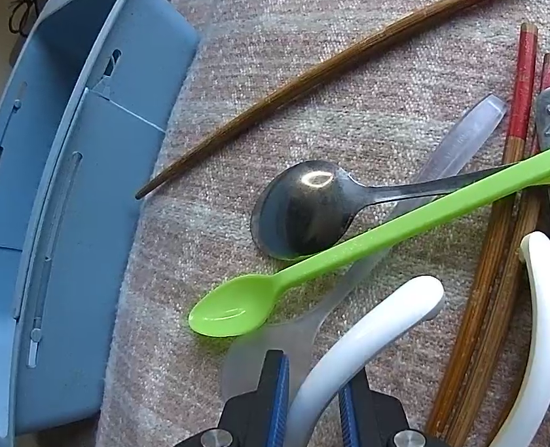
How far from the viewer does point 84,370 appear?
0.621 ft

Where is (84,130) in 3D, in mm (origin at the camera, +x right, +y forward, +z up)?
(-86, 166, 43)

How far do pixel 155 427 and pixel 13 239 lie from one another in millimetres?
215

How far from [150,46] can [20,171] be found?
0.176 metres

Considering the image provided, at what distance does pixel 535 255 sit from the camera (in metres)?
0.090

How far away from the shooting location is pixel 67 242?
0.170 meters

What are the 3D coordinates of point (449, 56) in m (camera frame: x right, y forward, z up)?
(0.061, 0.127, 0.061)

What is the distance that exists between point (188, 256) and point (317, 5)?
12.5cm

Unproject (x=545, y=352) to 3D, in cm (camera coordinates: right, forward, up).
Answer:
(6.6, 7.9, -3.1)

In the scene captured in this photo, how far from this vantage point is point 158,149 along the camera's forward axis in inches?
8.12

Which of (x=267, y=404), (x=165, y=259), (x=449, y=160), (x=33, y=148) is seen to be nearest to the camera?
(x=267, y=404)

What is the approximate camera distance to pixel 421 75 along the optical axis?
0.434 ft

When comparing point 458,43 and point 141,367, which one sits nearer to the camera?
point 458,43

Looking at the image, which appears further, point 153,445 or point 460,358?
point 153,445

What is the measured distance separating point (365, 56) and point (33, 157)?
10.68 inches

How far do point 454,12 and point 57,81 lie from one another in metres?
0.295

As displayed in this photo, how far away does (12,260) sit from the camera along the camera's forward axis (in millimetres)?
284

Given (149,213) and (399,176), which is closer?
(399,176)

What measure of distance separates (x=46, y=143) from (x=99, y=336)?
185 mm

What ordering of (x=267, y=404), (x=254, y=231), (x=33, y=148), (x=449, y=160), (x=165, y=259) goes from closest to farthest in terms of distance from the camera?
(x=267, y=404)
(x=449, y=160)
(x=254, y=231)
(x=165, y=259)
(x=33, y=148)

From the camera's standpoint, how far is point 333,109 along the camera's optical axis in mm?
148

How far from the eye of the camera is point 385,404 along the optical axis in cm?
8.8

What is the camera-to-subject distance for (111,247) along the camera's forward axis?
0.193 m
